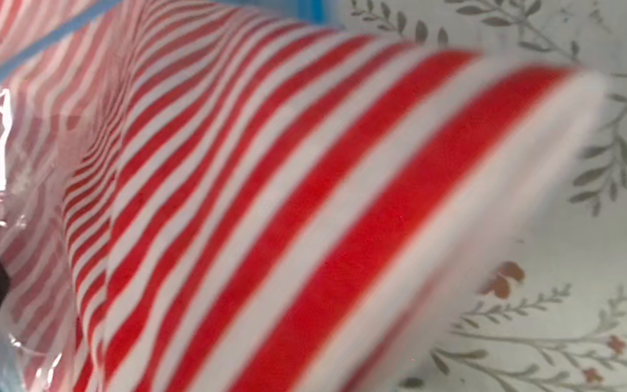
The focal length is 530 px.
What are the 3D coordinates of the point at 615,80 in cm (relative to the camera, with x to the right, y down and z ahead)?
(8.3, -3.3, 19.1)

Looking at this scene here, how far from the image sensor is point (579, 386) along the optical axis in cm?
18.5

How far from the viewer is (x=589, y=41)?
19.3 cm

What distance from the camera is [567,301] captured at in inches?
7.39

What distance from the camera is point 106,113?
0.167 m

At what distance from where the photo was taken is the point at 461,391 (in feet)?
0.628

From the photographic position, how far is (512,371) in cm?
18.9

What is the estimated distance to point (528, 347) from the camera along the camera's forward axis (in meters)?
0.188

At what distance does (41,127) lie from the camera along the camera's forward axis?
16.6cm

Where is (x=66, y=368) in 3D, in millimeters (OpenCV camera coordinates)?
(-79, 53, 160)

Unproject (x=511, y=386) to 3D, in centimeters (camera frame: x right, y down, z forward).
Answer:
(5.4, 5.2, 18.8)

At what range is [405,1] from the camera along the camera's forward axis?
20.8cm
